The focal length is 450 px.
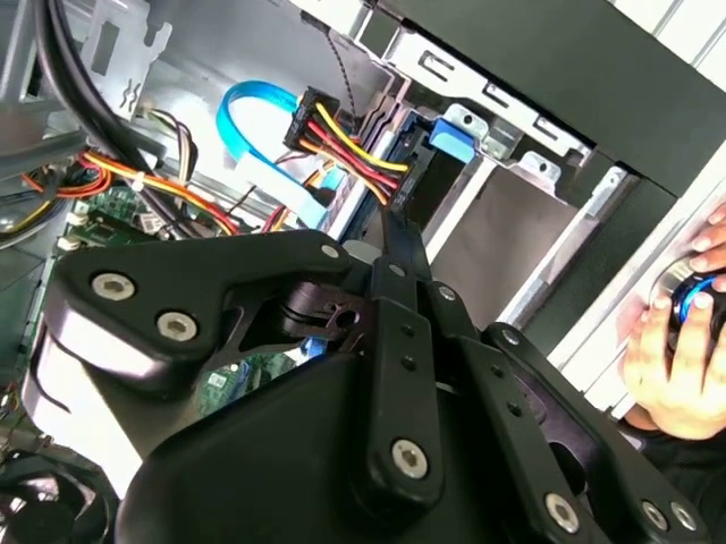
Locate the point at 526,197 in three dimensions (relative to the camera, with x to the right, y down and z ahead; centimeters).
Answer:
(9.2, -4.0, 25.0)

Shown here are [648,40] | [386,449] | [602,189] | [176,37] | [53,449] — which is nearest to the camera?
[386,449]

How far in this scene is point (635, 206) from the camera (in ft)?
0.537

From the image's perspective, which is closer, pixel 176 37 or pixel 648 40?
pixel 648 40

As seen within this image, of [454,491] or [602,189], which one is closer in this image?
[454,491]

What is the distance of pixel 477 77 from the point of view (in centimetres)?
14.7

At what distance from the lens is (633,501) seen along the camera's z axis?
7.9cm

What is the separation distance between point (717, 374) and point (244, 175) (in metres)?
0.385

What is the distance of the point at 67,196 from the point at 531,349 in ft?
0.914

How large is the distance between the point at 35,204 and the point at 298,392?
31.8 centimetres

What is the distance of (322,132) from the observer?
0.553 ft

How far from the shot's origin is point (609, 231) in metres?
0.168

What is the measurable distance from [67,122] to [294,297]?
0.238 meters

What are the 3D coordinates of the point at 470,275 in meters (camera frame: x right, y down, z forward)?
(0.068, 0.004, 0.281)

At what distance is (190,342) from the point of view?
69 millimetres

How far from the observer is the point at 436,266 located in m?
0.337

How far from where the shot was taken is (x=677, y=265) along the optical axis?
0.371m

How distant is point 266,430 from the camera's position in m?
0.066

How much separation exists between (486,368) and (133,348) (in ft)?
0.218

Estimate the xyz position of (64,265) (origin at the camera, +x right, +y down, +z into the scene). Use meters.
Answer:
(-0.046, -0.001, 0.069)

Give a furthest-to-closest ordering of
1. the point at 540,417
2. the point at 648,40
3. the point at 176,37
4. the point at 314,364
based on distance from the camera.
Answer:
the point at 176,37 → the point at 648,40 → the point at 540,417 → the point at 314,364

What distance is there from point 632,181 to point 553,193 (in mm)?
28

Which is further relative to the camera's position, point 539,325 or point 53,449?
point 53,449
